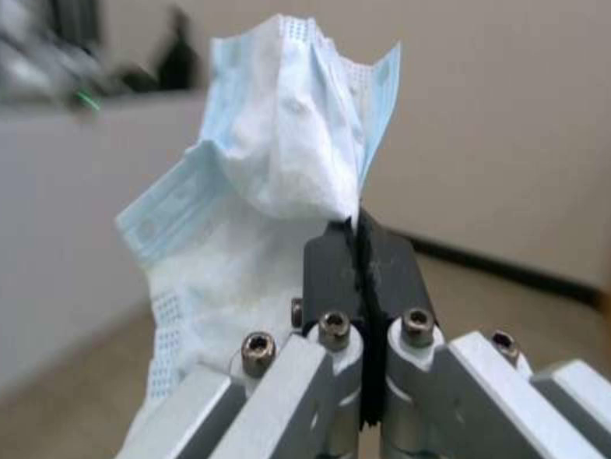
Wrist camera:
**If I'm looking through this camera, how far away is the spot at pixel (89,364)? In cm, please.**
86.5 cm

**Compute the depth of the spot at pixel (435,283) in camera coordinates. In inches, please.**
50.4 in

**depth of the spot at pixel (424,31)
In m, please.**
1.250 m

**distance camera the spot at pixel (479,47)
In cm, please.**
117.3 cm

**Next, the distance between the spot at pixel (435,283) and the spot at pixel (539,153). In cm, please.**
44.1 cm

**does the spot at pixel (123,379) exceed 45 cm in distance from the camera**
yes

